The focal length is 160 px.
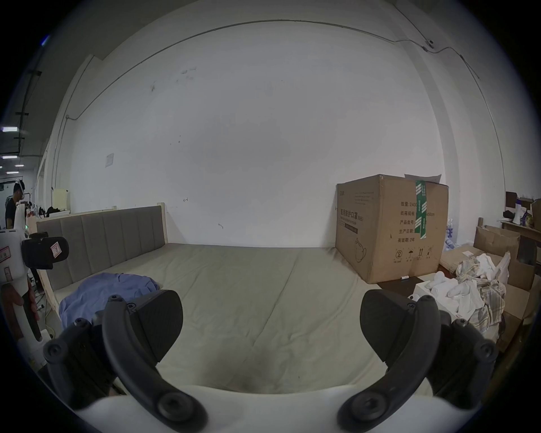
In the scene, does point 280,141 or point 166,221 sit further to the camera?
point 166,221

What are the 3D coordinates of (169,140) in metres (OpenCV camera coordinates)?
(-0.961, -0.722, 1.216)

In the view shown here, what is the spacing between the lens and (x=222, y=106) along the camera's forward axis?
3.761 feet

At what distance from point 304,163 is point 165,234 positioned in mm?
1369

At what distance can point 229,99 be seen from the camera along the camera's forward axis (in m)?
1.134

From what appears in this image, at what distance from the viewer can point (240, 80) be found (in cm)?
110.1

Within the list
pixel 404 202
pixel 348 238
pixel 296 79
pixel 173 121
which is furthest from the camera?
pixel 173 121

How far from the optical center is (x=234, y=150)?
1.186 m

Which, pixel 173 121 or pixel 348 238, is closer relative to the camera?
pixel 348 238

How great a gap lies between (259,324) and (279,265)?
1.550 feet

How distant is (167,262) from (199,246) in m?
0.393

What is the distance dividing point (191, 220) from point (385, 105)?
2.068 meters

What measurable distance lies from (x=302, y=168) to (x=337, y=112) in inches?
23.34

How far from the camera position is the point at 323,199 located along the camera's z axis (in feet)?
3.862

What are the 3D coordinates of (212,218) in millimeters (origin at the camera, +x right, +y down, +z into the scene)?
(-476, 9, 1265)

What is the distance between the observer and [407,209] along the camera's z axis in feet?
1.795

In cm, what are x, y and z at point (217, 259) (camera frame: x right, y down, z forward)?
(-33.6, 27.2, 95.8)

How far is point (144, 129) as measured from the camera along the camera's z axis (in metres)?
1.210

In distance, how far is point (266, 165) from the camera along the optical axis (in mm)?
1181

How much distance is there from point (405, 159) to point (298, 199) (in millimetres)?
1089

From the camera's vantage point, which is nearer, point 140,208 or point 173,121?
point 140,208

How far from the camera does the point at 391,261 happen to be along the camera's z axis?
0.586 m

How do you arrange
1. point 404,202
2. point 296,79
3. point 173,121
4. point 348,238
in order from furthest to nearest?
point 173,121, point 296,79, point 348,238, point 404,202
